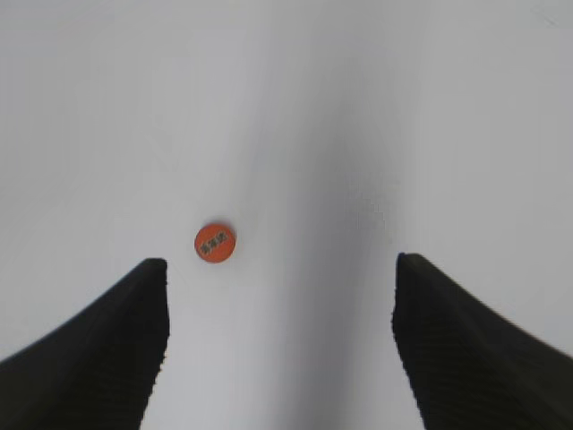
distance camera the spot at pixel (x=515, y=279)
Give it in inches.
I'd estimate 13.5 in.
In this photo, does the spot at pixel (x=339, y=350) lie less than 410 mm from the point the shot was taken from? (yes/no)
Yes
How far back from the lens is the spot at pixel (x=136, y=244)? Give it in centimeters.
Approximately 32.4 cm.
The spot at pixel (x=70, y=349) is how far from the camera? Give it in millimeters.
76 mm.
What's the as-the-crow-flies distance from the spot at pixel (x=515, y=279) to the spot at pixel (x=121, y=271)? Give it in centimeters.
It's about 29.8 cm.
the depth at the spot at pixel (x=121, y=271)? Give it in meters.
It's roughly 0.321 m from the lens.
